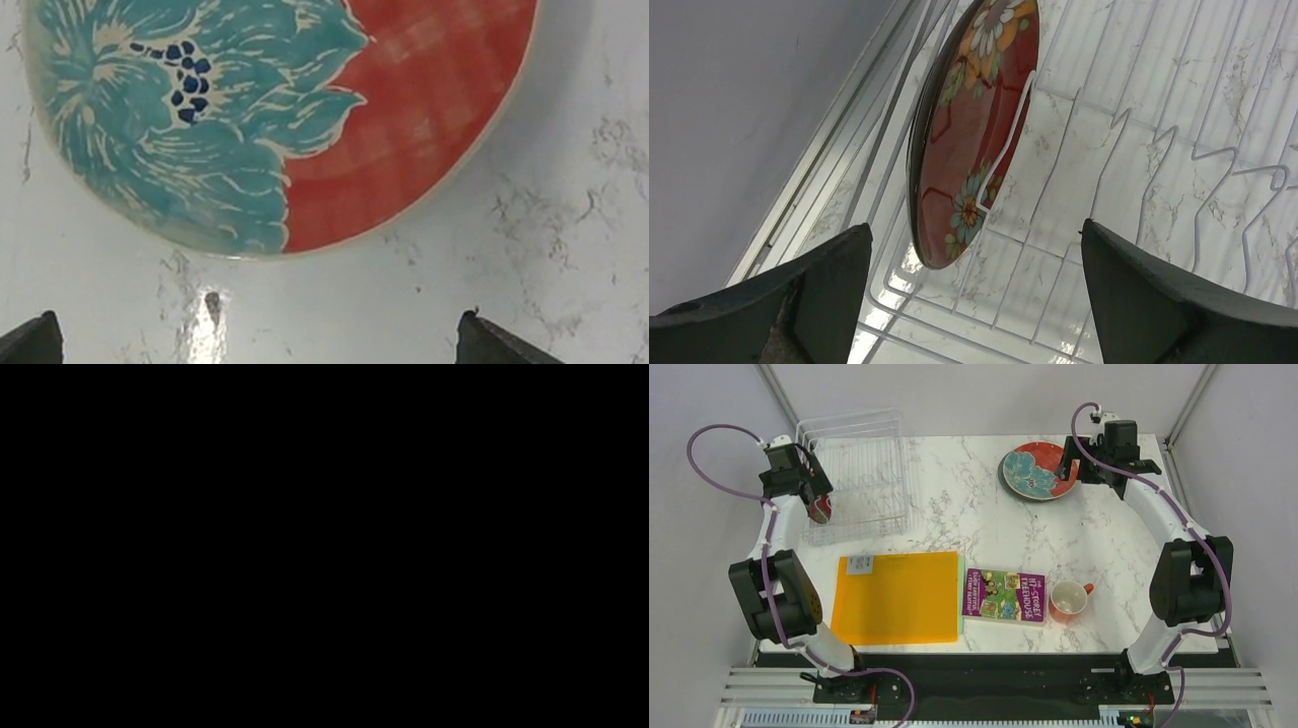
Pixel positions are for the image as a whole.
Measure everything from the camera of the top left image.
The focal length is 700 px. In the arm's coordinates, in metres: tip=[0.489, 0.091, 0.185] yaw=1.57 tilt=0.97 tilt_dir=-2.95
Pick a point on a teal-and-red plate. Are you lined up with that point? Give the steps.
Teal-and-red plate: pixel (279, 33)
Going straight down, the gripper lands at: (361, 313)
Gap right in the image ≈ -0.027 m
Gap up in the image ≈ 0.117 m
Image right, in the arm's axes = (cos(yaw), sin(yaw)) = (cos(1.57), sin(1.57)) = (0.001, 1.000)
Image up, in the arm's axes = (-sin(yaw), cos(yaw)) = (-1.000, 0.001)
Move = gap right · image right + gap up · image up = -0.027 · (0.001, 1.000) + 0.117 · (-1.000, 0.001) = (-0.117, -0.027) m
Target = tip + move = (0.489, 0.091) + (-0.117, -0.027) = (0.372, 0.064) m
Distance to move = √((-0.117)² + (-0.027)²) = 0.120 m
Lined up (within 0.02 m)? 0.120 ≥ 0.02, so no
